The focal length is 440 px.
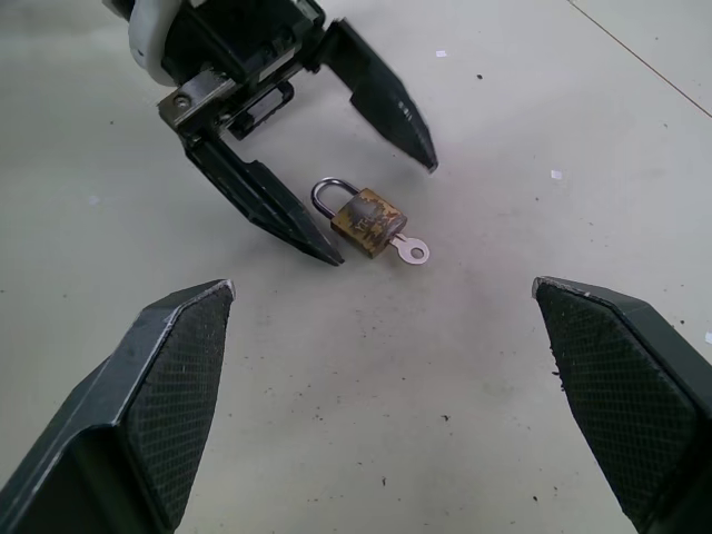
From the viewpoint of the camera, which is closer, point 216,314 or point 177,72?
point 216,314

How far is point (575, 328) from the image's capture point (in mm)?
85

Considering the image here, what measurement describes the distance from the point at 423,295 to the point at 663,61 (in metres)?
0.208

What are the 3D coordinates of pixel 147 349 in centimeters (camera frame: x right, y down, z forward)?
(-3.1, 1.3, 6.6)

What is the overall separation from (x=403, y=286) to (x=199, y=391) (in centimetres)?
11.3

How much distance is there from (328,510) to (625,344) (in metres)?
0.107

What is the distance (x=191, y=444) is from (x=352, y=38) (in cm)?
16.2

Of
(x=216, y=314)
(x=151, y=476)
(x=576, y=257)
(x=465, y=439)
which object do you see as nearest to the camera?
(x=151, y=476)

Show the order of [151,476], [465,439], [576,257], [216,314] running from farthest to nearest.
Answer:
[576,257]
[465,439]
[216,314]
[151,476]

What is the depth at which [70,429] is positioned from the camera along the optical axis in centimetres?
5.5

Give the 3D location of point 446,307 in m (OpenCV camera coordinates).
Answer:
(0.038, 0.016, 0.176)

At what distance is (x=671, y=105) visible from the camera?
0.232m

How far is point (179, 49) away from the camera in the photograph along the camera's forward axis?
0.151 m

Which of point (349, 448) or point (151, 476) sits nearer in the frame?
point (151, 476)

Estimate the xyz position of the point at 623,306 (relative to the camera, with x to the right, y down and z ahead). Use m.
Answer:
(0.046, 0.007, 0.074)

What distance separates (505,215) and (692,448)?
0.486 feet

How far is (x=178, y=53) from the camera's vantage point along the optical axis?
15.3cm

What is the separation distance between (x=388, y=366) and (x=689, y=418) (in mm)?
112

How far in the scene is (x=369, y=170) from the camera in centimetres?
20.6

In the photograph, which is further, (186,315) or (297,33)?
(297,33)

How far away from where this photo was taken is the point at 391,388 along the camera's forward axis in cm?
16.0

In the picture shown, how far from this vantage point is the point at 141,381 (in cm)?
6.2

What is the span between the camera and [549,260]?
186 mm
